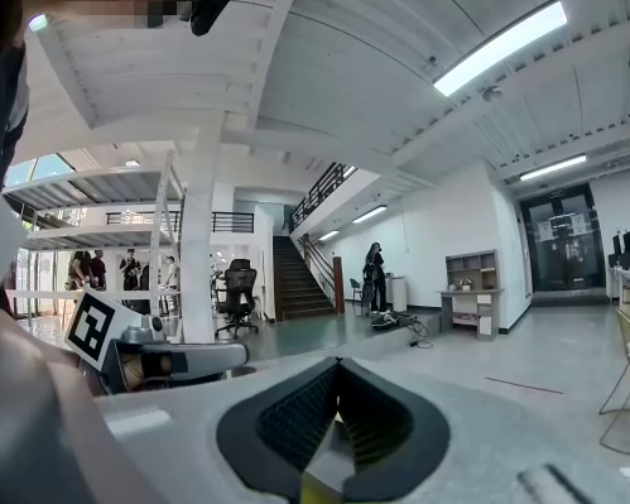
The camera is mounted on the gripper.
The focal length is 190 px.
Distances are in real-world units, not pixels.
(1) Between pixel x=510, y=246 and pixel x=395, y=129, how far is it? No need to be exact.
Solution: About 2.7 m apart.
(2) Hey, which is nearer the camera, pixel x=289, y=302 or pixel x=323, y=135?
Solution: Pretty sure it's pixel x=323, y=135.
(3) So how far away from us is pixel x=451, y=340 in this picture? No need to be exact.
Solution: About 2.2 m.
(4) camera to pixel x=510, y=246 distance pls
No need to be exact.
Solution: Approximately 2.3 m.
